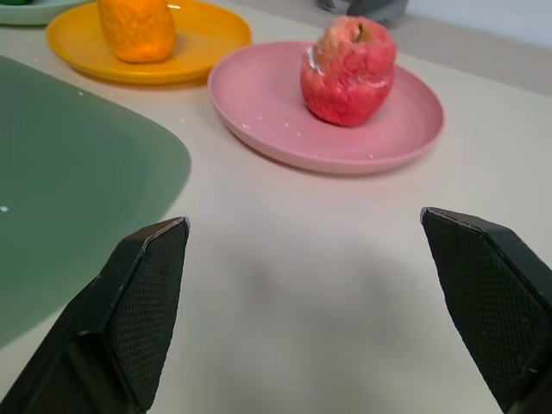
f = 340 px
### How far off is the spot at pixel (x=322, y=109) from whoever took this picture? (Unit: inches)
11 inches

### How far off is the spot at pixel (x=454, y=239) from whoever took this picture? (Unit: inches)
3 inches

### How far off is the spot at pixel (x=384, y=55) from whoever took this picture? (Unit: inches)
10 inches

